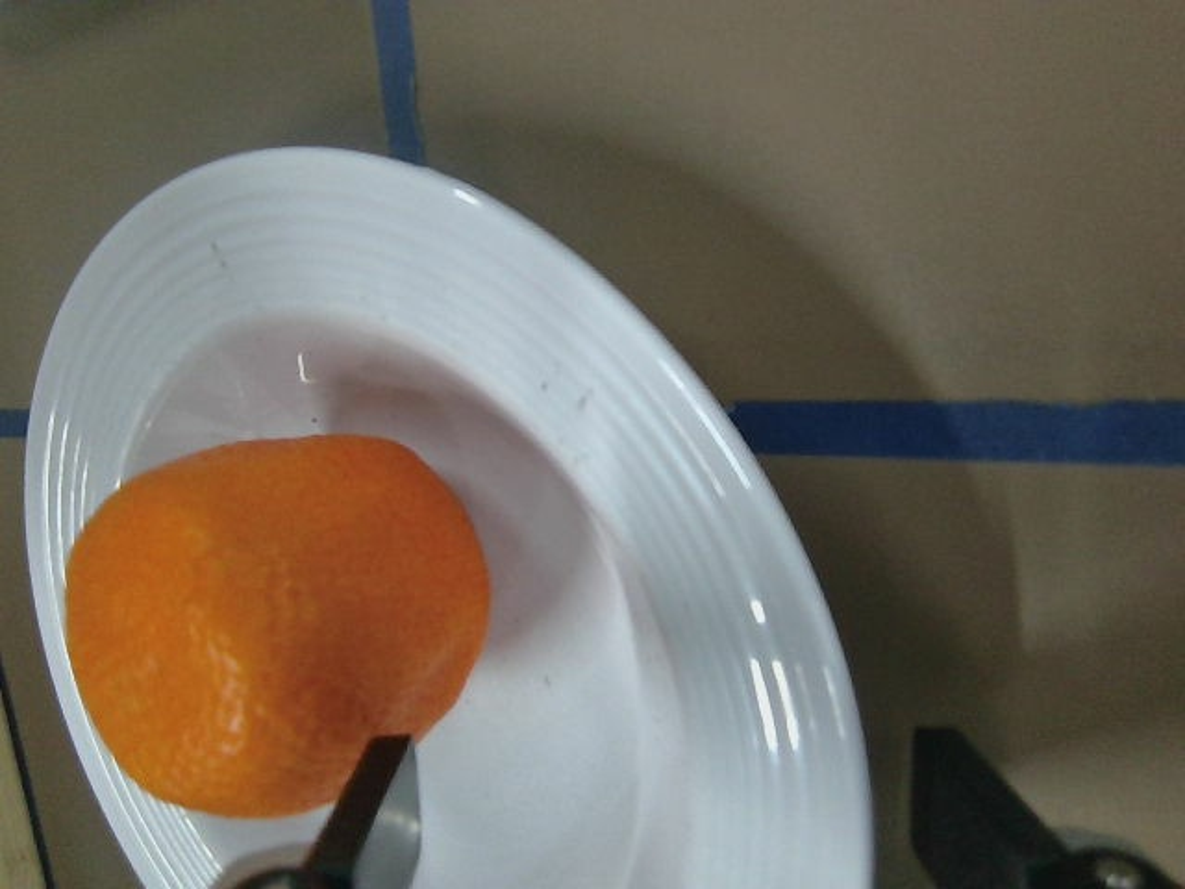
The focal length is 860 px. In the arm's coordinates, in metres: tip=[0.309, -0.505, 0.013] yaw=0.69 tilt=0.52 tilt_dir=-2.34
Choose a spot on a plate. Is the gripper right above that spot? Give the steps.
Plate: at (652, 730)
Going straight down, the gripper lands at: (662, 751)
Gap right in the picture ≈ -0.004 m
Gap up in the picture ≈ 0.001 m
Picture right, in the arm's axes = (cos(yaw), sin(yaw)) = (cos(0.69), sin(0.69)) = (0.771, 0.637)
Picture up, in the arm's axes = (-sin(yaw), cos(yaw)) = (-0.637, 0.771)
Move = gap right × picture right + gap up × picture up = -0.004 × (0.771, 0.637) + 0.001 × (-0.637, 0.771) = (-0.004, -0.002) m
Goal = tip + move = (0.309, -0.505) + (-0.004, -0.002) = (0.305, -0.507) m
Length of the move = √((-0.004)² + (-0.002)²) = 0.004 m
Lined up (within 0.02 m)? 0.004 < 0.02, so yes
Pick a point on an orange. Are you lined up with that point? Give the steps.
Orange: at (278, 601)
Going straight down, the gripper lands at: (662, 751)
Gap right in the picture ≈ -0.044 m
Gap up in the picture ≈ 0.038 m
Picture right, in the arm's axes = (cos(yaw), sin(yaw)) = (cos(0.69), sin(0.69)) = (0.771, 0.637)
Picture up, in the arm's axes = (-sin(yaw), cos(yaw)) = (-0.637, 0.771)
Move = gap right × picture right + gap up × picture up = -0.044 × (0.771, 0.637) + 0.038 × (-0.637, 0.771) = (-0.058, 0.001) m
Goal = tip + move = (0.309, -0.505) + (-0.058, 0.001) = (0.251, -0.504) m
Length of the move = √((-0.058)² + 0.001²) = 0.058 m
Lined up (within 0.02 m)? 0.058 ≥ 0.02, so no
